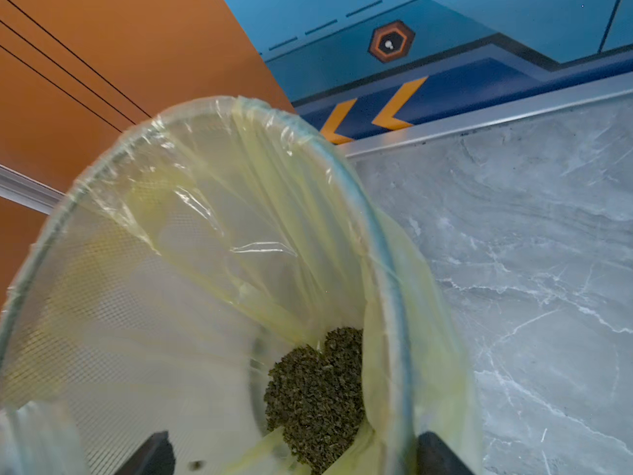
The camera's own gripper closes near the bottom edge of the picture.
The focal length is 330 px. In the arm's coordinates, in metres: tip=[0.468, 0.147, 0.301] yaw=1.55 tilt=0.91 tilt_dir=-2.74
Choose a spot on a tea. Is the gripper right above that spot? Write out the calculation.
Tea: pixel (315, 398)
Where the gripper would land: (424, 409)
Error right in the picture: about -0.090 m
Error up in the picture: about 0.009 m
Picture right, in the arm's axes = (cos(yaw), sin(yaw)) = (cos(1.55), sin(1.55)) = (0.021, 1.000)
Picture up, in the arm's axes = (-sin(yaw), cos(yaw)) = (-1.000, 0.021)
Move = error right * picture right + error up * picture up = -0.090 * (0.021, 1.000) + 0.009 * (-1.000, 0.021) = (-0.011, -0.090) m
Target = tip + move = (0.468, 0.147) + (-0.011, -0.090) = (0.457, 0.057) m
Length of the move = sqrt((-0.011)^2 + (-0.090)^2) = 0.091 m
Lined up (within 0.02 m)? 0.091 >= 0.02, so no
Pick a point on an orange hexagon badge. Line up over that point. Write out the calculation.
Orange hexagon badge: pixel (390, 40)
Where the gripper would land: (424, 409)
Error right in the picture: about 0.019 m (measured parallel to the ground, though from here the point appears left of the landing spot)
Error up in the picture: about 0.334 m
Picture right, in the arm's axes = (cos(yaw), sin(yaw)) = (cos(1.55), sin(1.55)) = (0.021, 1.000)
Picture up, in the arm's axes = (-sin(yaw), cos(yaw)) = (-1.000, 0.021)
Move = error right * picture right + error up * picture up = 0.019 * (0.021, 1.000) + 0.334 * (-1.000, 0.021) = (-0.334, 0.026) m
Target = tip + move = (0.468, 0.147) + (-0.334, 0.026) = (0.134, 0.173) m
Length of the move = sqrt((-0.334)^2 + 0.026^2) = 0.335 m
Lined up before moving (within 0.02 m)? 0.335 >= 0.02, so no
